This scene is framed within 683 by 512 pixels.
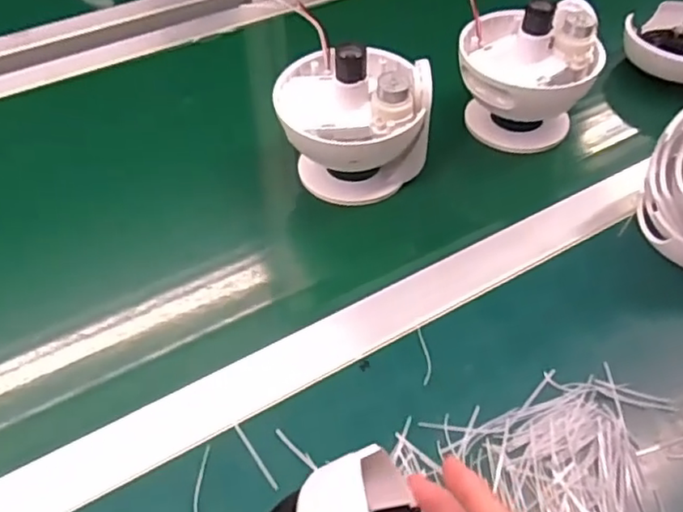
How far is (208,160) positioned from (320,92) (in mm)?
369

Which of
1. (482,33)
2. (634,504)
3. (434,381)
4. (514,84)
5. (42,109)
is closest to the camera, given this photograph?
(634,504)

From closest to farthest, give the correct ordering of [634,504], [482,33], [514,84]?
[634,504]
[514,84]
[482,33]

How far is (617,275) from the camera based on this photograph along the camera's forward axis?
18.10 inches

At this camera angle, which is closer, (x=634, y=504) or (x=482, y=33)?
(x=634, y=504)

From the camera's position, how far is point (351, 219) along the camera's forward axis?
0.601 m

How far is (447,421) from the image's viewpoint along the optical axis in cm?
37.7

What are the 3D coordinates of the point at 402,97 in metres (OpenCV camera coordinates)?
(0.045, -0.116, 0.467)

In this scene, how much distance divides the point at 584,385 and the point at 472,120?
0.281m

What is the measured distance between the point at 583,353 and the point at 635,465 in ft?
0.254

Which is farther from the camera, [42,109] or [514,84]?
[42,109]

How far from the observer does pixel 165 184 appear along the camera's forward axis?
0.813 metres

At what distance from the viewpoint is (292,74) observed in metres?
0.522

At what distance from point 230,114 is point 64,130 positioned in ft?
0.667

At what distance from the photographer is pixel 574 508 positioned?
1.120ft

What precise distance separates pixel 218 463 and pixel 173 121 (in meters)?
0.543

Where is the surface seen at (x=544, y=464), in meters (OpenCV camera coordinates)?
(0.115, 0.119, 0.357)

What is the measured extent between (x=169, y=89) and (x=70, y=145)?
5.35 inches

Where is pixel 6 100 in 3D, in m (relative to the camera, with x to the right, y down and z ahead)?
(-0.366, -0.170, 0.698)

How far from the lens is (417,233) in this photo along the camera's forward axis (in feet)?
1.997

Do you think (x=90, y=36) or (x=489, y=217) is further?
(x=90, y=36)

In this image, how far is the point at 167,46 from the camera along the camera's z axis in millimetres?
741

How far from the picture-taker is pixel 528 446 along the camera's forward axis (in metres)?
0.364
